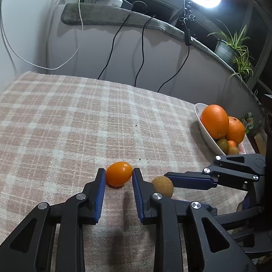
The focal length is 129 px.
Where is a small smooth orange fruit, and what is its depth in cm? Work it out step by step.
Position in the image: (118, 176)
Edge pixels: (110, 165), (126, 182)
Size in pixels = √((126 − 110)² + (182 − 165)²) = 23 px
Actual size ≈ 2.2 cm
Depth = focal length × actual size / size in pixels = 129 × 2.2 / 23 = 12.3 cm
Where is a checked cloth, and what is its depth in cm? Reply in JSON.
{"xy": [58, 125], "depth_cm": 15.3}
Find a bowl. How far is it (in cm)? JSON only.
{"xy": [200, 123], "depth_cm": 19.6}
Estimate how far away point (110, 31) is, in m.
0.29
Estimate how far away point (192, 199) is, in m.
0.13
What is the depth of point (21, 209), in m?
0.08
